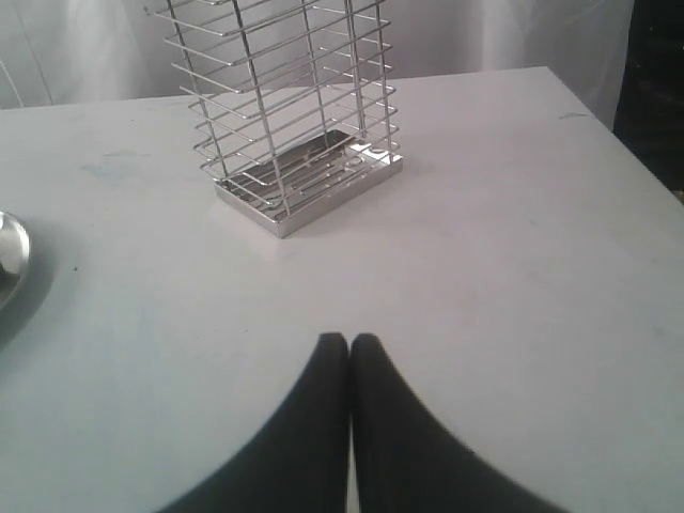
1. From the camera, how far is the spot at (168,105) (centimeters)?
74.0 cm
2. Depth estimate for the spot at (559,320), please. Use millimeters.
355 mm
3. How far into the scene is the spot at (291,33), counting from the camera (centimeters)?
79.7 cm
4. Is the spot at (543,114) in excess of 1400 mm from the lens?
No
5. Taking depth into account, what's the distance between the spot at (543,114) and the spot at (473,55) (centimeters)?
22.7 cm
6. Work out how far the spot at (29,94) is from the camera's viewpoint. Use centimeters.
81.8 cm
